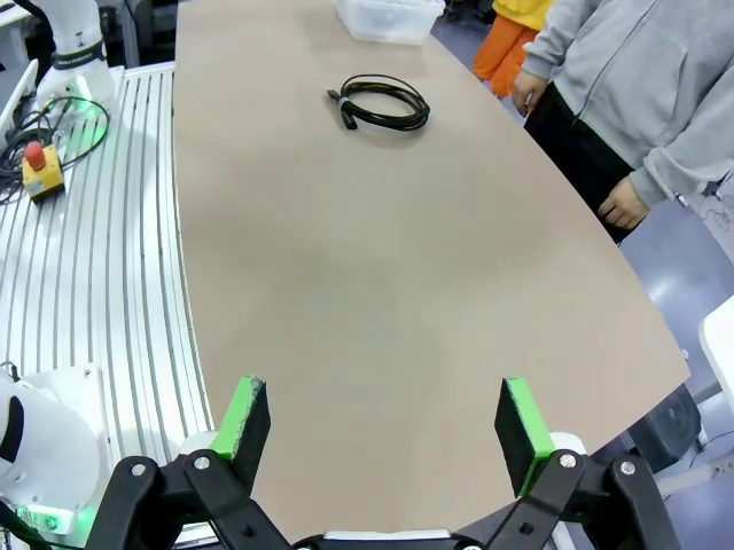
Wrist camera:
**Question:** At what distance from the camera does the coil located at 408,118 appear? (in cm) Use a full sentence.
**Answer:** The estimated depth of the coil located at 408,118 from the camera is 59.9 cm.

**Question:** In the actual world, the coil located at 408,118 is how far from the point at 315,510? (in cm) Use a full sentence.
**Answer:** Going straight from the coil located at 408,118 to the point at 315,510 covers 53.9 cm.

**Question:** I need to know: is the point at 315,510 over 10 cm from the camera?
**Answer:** yes

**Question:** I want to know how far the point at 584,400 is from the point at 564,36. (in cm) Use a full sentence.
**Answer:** The distance separating the point at 584,400 and the point at 564,36 is roughly 82.7 cm.

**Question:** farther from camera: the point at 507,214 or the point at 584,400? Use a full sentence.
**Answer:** From the camera's viewpoint, the farther of the point at 507,214 and the point at 584,400 is the point at 507,214.

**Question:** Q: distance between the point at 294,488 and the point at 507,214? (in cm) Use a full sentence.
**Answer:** In the real scene, the point at 294,488 and the point at 507,214 are separated by 43.8 cm, point to point.

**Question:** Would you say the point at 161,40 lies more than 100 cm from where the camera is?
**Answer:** yes

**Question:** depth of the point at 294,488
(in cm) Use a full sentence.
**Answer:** The distance between the lens and the point at 294,488 is 31.4 cm.

